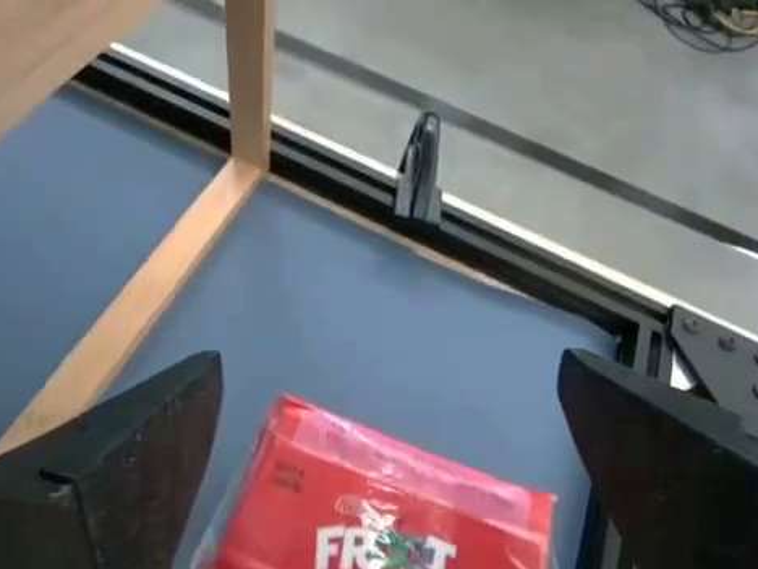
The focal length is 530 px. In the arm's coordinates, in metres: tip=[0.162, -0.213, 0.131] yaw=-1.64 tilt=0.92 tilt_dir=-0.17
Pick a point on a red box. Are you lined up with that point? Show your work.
Red box: at (381, 517)
Going straight down, the gripper lands at: (333, 499)
Offset right in the image ≈ -0.001 m
Offset up in the image ≈ -0.024 m
Image right, in the arm's axes = (cos(yaw), sin(yaw)) = (cos(-1.64), sin(-1.64)) = (-0.069, -0.998)
Image up, in the arm's axes = (-sin(yaw), cos(yaw)) = (0.998, -0.069)
Move = offset right × image right + offset up × image up = -0.001 × (-0.069, -0.998) + (-0.024) × (0.998, -0.069) = (-0.024, 0.003) m
New position = tip + move = (0.162, -0.213) + (-0.024, 0.003) = (0.138, -0.210) m
Length of the move = √((-0.024)² + 0.003²) = 0.024 m
Lined up (within 0.02 m)? 0.024 ≥ 0.02, so no
